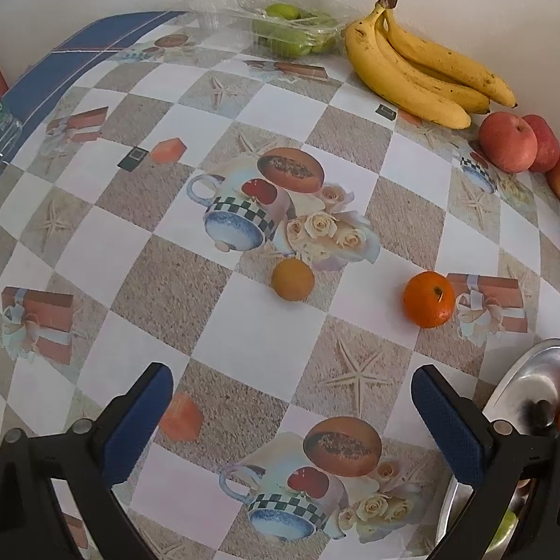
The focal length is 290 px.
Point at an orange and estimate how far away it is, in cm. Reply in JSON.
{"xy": [429, 300], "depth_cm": 16.4}
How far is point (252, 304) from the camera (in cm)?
18.0
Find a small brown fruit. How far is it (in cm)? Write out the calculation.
Pixel: (293, 279)
Endpoints: (275, 267), (310, 293)
Apparent span = √((310 - 275)² + (293 - 267)²) = 44 px
Actual span ≈ 2.6 cm
Distance from the camera = focal length · actual span / apparent span = 290 · 2.6 / 44 = 17.1 cm
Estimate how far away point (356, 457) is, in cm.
15.7
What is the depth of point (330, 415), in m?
0.164
